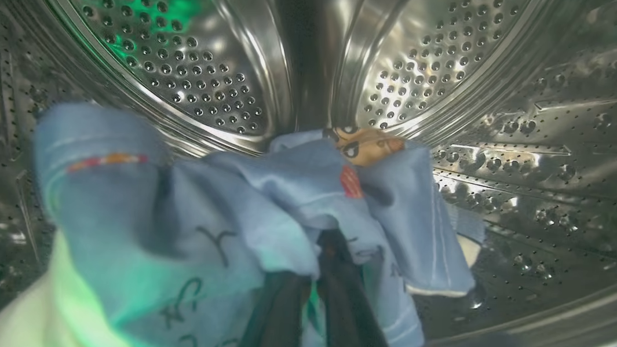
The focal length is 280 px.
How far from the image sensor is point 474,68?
30.6cm

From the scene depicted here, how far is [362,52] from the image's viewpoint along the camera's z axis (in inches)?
11.18

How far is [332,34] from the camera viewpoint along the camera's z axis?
26.2cm

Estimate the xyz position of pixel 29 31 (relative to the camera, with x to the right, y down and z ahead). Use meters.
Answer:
(-0.241, -0.123, 0.245)

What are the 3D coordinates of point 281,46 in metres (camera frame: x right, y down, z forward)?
(-0.026, -0.121, 0.273)

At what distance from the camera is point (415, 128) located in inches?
13.72

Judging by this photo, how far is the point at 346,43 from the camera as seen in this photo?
271mm

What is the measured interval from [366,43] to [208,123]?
195 mm

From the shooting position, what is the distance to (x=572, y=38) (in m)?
0.245

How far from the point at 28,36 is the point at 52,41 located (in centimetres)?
1.8

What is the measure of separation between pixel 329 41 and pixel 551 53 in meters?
0.217

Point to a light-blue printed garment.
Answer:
(211, 213)

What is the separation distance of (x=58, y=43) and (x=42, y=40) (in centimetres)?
1.2

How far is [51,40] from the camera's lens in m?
0.258

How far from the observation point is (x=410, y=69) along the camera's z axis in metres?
0.310
